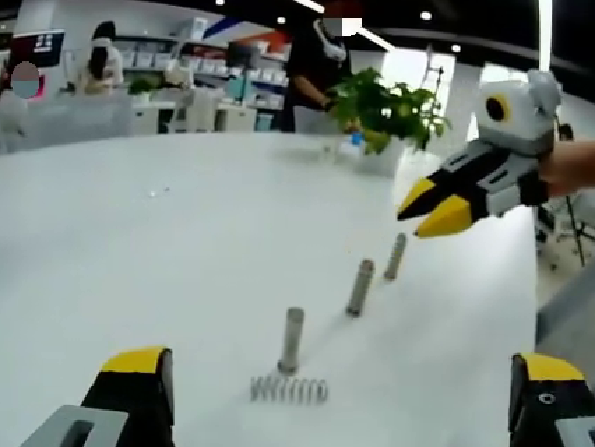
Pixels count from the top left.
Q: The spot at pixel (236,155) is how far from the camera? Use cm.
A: It's roughly 83.4 cm from the lens.
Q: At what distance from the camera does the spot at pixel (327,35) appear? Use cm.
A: 131.3 cm.
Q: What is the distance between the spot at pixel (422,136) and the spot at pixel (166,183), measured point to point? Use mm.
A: approx 733 mm
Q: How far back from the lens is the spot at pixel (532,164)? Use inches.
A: It's about 7.7 in away.
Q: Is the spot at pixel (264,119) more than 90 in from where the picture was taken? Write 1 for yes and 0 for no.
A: 1
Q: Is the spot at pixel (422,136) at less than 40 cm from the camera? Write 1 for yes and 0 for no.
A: 0
